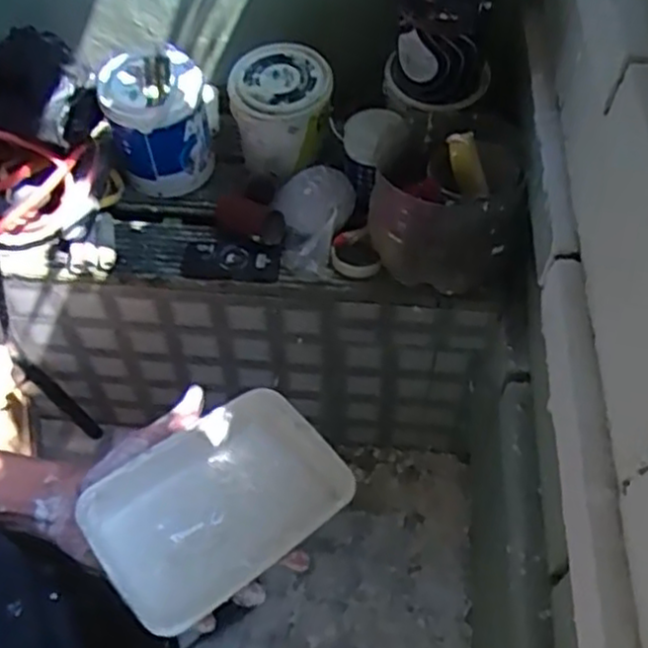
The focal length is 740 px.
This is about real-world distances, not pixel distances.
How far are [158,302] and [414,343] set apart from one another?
456 mm

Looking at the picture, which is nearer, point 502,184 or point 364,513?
point 502,184

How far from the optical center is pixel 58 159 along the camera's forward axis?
48.90 inches

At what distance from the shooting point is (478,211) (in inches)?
42.42

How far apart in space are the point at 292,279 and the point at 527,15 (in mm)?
575

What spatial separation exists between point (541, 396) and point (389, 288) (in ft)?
0.96

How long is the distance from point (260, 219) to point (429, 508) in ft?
2.40

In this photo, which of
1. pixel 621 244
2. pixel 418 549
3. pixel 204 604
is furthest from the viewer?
pixel 418 549

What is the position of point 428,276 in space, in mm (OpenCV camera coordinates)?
(163, -75, 1149)

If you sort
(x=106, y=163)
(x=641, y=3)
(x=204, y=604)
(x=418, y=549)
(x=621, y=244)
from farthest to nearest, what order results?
(x=418, y=549) > (x=106, y=163) > (x=621, y=244) > (x=641, y=3) > (x=204, y=604)

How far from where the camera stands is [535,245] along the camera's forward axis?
1028mm

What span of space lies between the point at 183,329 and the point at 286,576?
21.59 inches

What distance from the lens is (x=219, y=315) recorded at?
1.26 m

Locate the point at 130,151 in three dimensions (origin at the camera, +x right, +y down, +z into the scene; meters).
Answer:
(-0.328, -0.292, 1.246)

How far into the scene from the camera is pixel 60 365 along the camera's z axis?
1465 millimetres

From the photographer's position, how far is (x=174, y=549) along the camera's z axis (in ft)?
1.63

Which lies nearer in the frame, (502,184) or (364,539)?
(502,184)

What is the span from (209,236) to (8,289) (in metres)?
0.35

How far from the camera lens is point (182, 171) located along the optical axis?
1272 millimetres

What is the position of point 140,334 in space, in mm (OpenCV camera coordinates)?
(-339, 19, 1363)

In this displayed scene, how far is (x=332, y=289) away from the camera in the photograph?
123.1 cm

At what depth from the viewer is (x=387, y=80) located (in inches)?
47.54

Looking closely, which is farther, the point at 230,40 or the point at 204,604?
the point at 230,40
